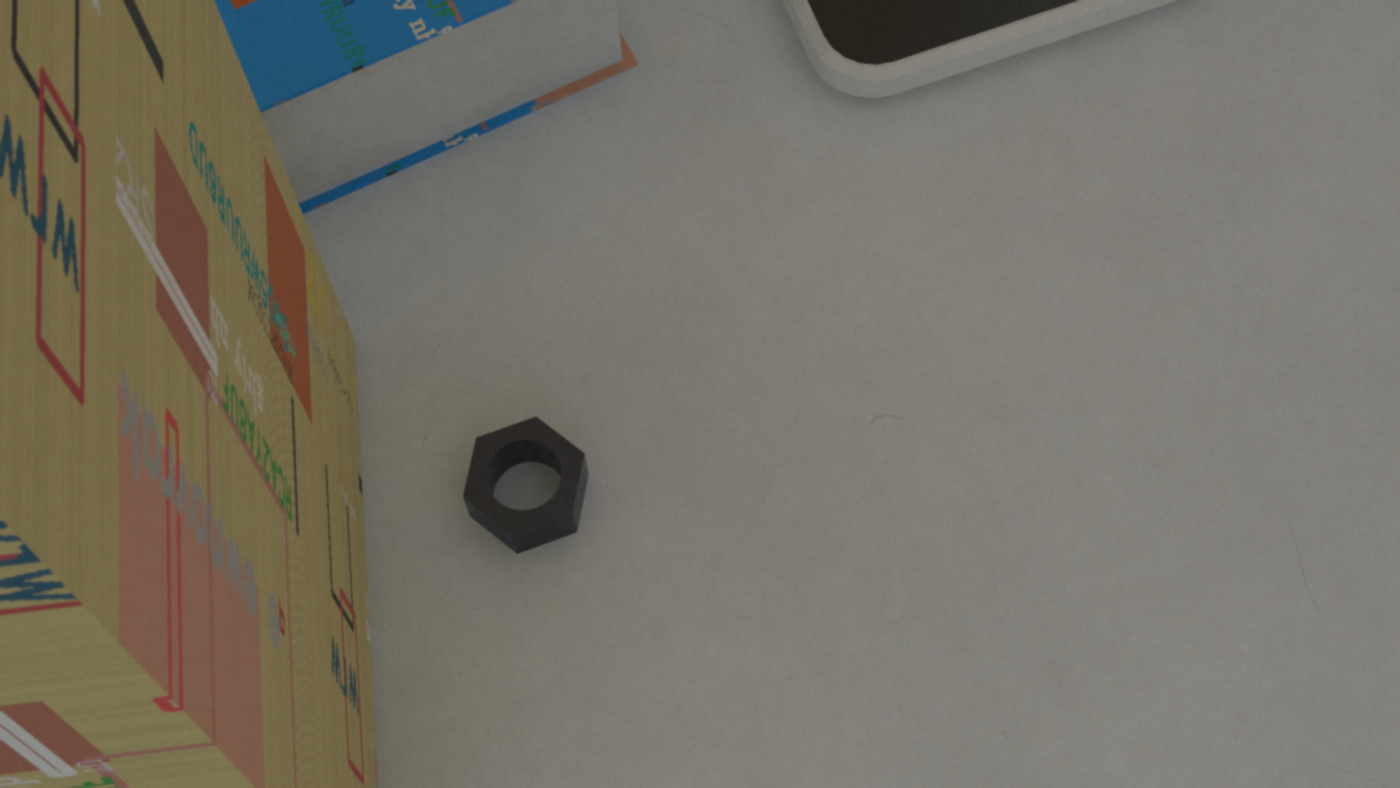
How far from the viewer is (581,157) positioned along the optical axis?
0.332 m

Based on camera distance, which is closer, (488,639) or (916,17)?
(488,639)

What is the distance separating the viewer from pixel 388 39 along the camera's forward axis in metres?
0.304

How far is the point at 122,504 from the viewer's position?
172 millimetres

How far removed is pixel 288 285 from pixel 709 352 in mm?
75

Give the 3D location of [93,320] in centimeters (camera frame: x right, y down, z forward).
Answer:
(-4.9, -0.6, 16.9)

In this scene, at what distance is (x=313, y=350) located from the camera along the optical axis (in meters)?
0.279

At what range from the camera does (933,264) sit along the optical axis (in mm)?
322

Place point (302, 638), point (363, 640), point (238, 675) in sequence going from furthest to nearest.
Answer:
point (363, 640) → point (302, 638) → point (238, 675)

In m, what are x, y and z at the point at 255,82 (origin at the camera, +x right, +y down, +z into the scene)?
(-0.064, -0.045, 0.302)

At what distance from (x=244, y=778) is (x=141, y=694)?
31 millimetres

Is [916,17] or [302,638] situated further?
[916,17]

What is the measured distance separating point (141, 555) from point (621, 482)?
0.138 metres

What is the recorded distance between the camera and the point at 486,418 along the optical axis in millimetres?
314

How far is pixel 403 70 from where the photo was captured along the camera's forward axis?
0.312m

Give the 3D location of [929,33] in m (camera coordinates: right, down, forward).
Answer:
(0.036, -0.057, 0.329)

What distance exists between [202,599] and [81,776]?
2.1 centimetres

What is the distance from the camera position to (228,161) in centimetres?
23.5

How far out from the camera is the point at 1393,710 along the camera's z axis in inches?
11.50

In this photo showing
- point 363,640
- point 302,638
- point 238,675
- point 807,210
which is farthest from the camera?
point 807,210

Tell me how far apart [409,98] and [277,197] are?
2.30 inches

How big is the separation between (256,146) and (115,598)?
99mm

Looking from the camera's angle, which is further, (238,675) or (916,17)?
(916,17)
